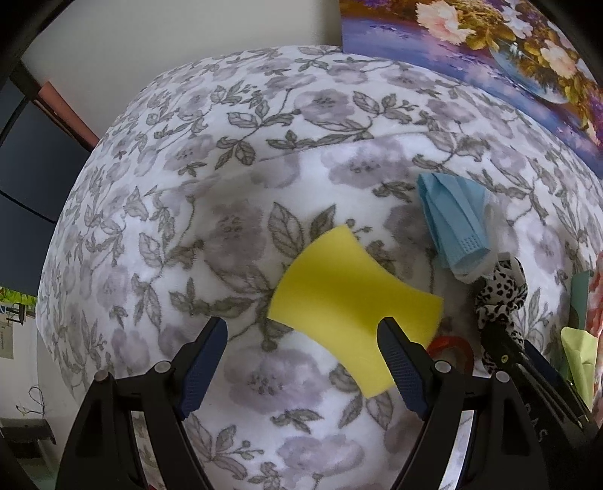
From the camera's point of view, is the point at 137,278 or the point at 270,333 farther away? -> point at 137,278
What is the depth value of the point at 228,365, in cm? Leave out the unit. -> 16.1
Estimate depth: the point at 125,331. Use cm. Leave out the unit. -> 18.4
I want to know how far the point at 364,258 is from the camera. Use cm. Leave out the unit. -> 13.5
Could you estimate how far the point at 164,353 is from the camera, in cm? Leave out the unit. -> 17.1
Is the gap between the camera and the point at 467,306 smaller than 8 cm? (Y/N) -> N.
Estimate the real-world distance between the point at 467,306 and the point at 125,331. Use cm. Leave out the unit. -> 32.0
